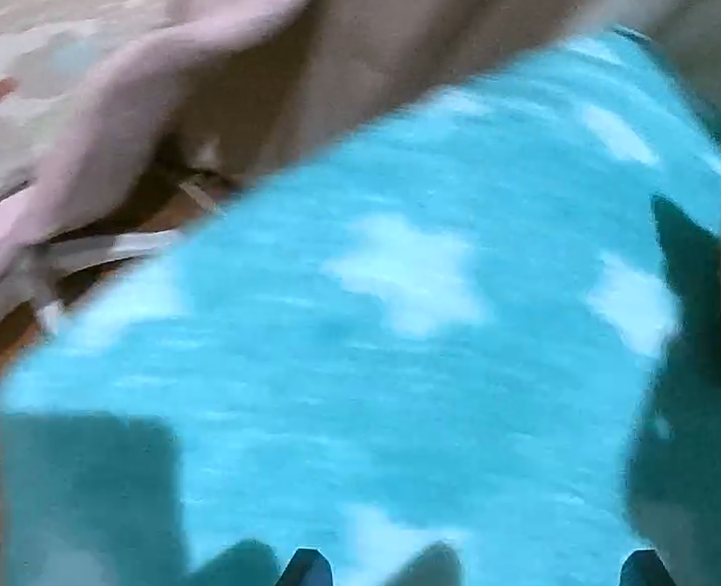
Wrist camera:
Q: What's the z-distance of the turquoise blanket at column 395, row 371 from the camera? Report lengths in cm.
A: Approx. 19.0 centimeters.
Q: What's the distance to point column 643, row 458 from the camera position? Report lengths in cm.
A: Approx. 20.0 centimeters.
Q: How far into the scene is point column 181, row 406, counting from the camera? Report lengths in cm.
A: Approx. 16.6 centimeters.
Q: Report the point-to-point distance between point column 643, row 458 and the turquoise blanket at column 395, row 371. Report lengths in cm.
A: Approx. 11.4 centimeters.
